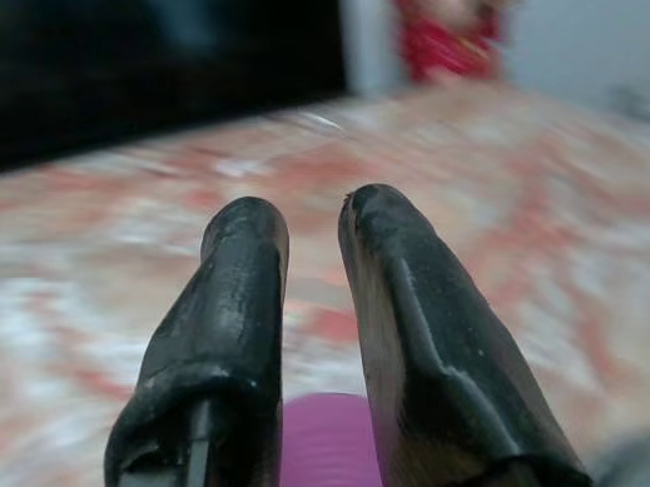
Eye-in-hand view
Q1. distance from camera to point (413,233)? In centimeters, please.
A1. About 7.7 centimeters

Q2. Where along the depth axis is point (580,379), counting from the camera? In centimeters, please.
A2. About 28.6 centimeters

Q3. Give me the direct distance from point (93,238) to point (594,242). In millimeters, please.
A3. About 446 millimeters

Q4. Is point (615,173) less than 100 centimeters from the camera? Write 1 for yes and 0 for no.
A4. 1

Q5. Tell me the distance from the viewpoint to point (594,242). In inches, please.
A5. About 16.1 inches

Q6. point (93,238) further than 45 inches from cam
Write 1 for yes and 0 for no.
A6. 0

